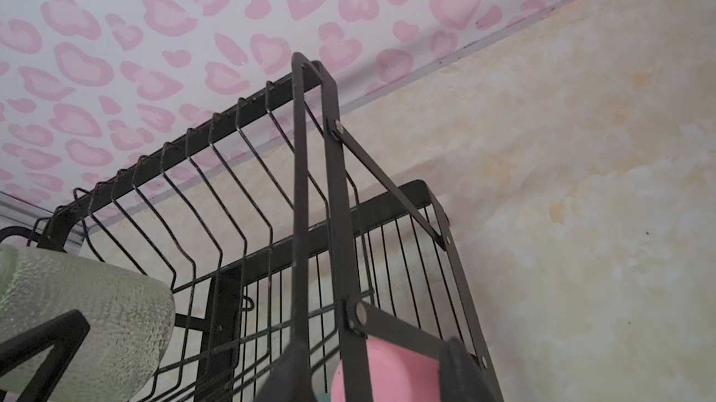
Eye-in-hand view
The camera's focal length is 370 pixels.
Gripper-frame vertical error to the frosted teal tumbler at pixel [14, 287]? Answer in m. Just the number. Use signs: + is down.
0.049
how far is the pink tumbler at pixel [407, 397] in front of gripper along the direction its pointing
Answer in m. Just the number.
0.074
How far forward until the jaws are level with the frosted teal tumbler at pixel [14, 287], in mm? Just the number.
72
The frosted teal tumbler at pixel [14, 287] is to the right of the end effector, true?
no
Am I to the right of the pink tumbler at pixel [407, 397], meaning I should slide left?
no
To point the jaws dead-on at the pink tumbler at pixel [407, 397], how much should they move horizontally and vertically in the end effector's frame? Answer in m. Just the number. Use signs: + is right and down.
0.025, 0.137
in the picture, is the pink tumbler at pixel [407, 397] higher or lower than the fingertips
lower
